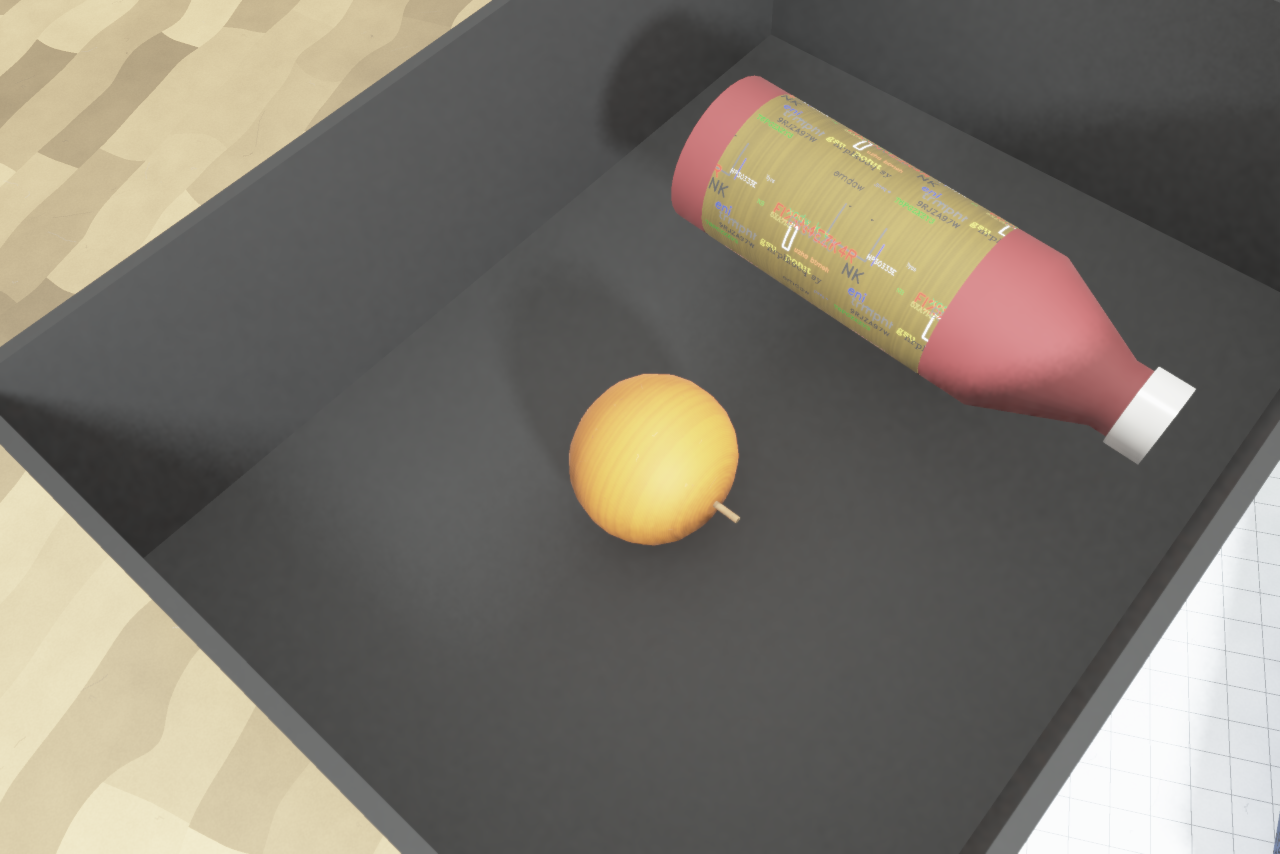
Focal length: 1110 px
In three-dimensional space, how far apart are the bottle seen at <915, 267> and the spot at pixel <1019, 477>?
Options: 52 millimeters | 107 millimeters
107 millimeters
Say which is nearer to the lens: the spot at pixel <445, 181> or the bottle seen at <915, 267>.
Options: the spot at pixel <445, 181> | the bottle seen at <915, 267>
the bottle seen at <915, 267>
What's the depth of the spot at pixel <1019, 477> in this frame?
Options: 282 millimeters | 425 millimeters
425 millimeters
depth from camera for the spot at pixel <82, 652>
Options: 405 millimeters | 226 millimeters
405 millimeters
